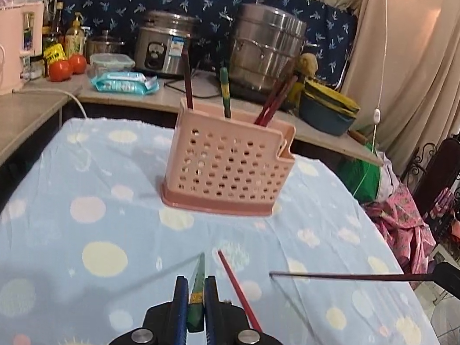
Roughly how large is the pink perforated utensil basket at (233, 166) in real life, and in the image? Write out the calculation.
True size ≈ 16.0 cm
Edges: (219, 213), (242, 111)
Apparent size = √((242 - 219)² + (213 - 111)²) = 105 px
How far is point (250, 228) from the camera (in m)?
0.399
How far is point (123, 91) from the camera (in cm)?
70.4
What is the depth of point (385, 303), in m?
0.338
